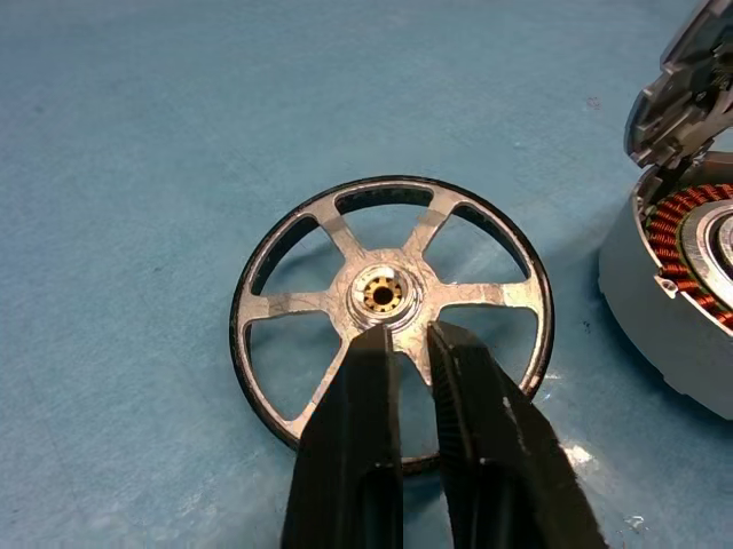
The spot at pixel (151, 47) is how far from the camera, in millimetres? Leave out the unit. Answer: 239
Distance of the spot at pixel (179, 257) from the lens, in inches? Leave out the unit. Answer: 6.1
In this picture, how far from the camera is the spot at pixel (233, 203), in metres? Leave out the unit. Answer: 0.172
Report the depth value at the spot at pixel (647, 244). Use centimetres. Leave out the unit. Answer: 11.8
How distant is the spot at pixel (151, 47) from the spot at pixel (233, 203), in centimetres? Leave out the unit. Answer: 13.5
